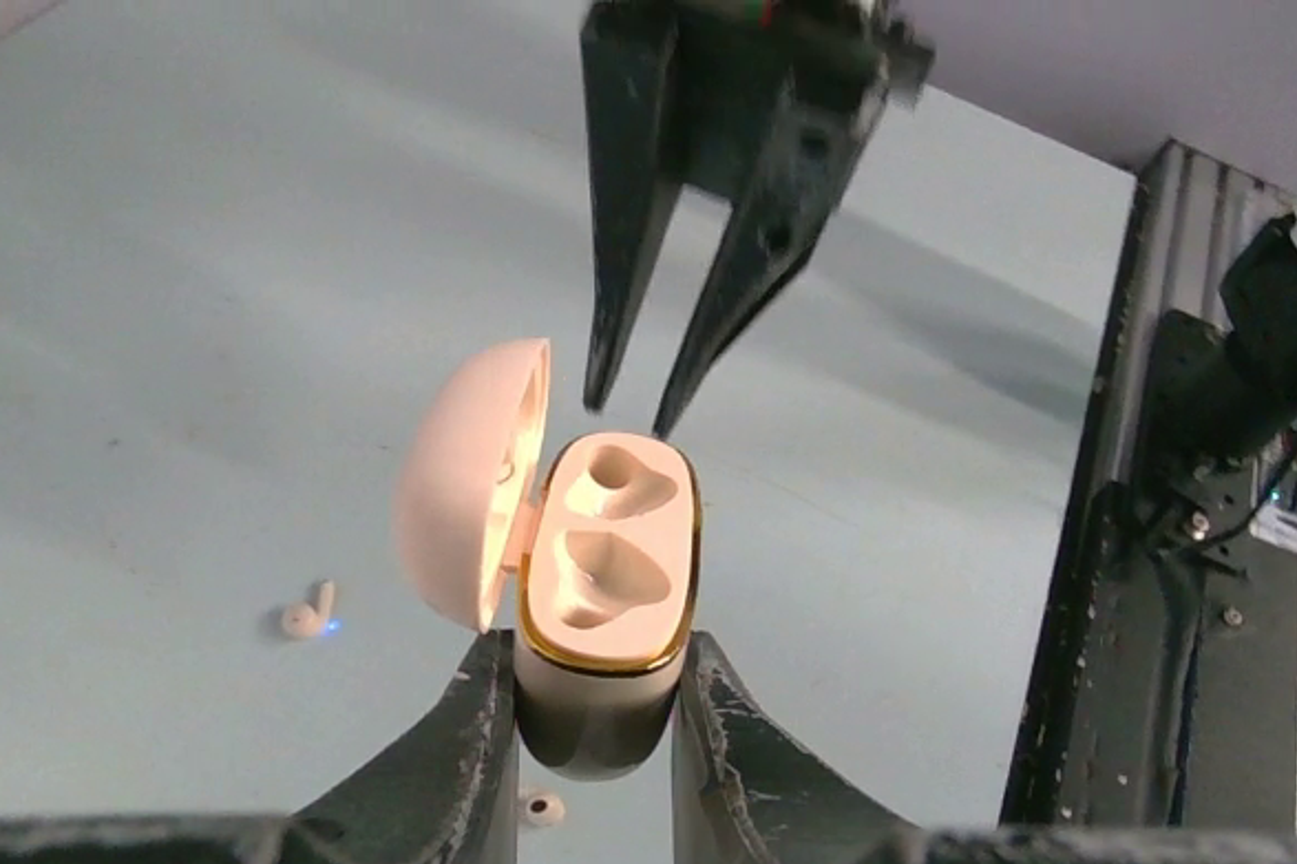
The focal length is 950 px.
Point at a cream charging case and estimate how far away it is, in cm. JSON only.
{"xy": [595, 540], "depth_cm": 12.6}
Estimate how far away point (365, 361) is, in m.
0.508
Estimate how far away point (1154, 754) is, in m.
0.467
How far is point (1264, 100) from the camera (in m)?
0.714
